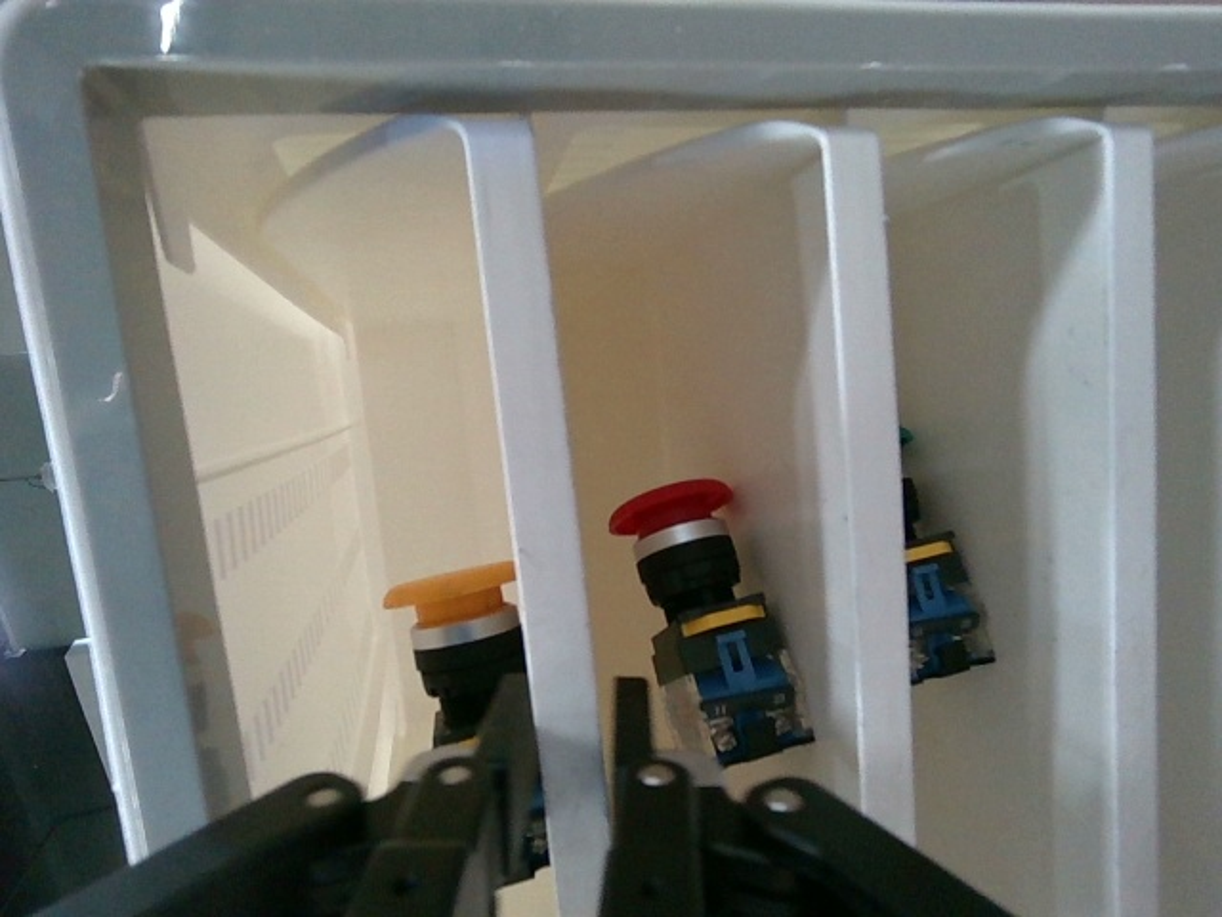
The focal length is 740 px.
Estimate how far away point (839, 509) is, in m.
0.15
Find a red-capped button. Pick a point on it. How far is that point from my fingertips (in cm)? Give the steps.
Where the fingertips would meet: pixel (570, 746), depth ≈ 16.4 cm
Red-capped button: pixel (684, 501), depth ≈ 21.8 cm
Ahead = object depth − fingertip depth = 21.8 − 16.4 = 5.4 cm
Right of the fingertips ≈ 3.0 cm
Down from the fingertips ≈ -5.2 cm
Straight-line distance = √(ahead² + right² + down²) = √(5.4² + 3.0² + (-5.2)²) = 8.1 cm
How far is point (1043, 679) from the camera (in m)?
0.20
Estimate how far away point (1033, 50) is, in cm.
13.9
